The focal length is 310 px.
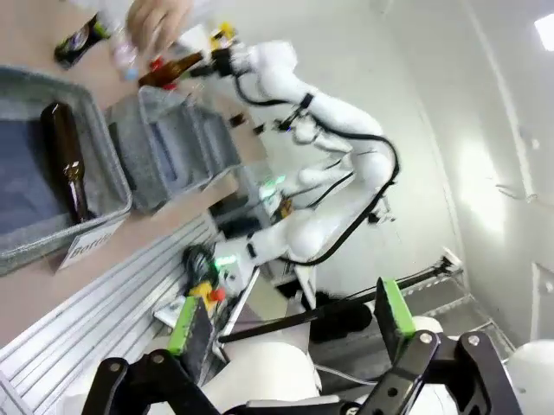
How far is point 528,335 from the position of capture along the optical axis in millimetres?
2122

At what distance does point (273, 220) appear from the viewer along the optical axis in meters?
2.179

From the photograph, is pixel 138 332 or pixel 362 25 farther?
pixel 362 25

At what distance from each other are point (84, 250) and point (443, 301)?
393.8 cm

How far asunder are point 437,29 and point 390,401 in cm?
323.6

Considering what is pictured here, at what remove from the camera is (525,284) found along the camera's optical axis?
2.187 meters

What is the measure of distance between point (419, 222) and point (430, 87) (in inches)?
62.94

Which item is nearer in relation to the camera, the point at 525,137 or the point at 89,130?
the point at 89,130

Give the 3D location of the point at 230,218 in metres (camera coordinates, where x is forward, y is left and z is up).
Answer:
(2.228, 0.332, -0.044)

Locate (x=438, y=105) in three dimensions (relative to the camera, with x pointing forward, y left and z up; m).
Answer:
(2.951, -1.742, 1.158)

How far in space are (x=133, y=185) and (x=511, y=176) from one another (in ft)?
9.126

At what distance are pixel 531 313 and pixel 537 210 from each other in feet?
3.280

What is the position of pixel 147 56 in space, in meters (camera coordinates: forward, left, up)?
(0.808, 0.389, 0.467)

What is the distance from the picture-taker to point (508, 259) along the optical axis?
2432mm

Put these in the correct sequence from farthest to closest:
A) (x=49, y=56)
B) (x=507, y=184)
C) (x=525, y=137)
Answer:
(x=507, y=184) > (x=525, y=137) > (x=49, y=56)

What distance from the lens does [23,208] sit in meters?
0.308

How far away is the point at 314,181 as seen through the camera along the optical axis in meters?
2.104

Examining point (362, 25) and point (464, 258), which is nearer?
point (362, 25)

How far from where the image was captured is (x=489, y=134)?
2.279m

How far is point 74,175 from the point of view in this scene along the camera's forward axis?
0.370m

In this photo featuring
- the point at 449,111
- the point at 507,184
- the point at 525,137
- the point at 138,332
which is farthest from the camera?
the point at 449,111

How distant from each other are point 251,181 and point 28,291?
1.882 meters

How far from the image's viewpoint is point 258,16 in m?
3.062
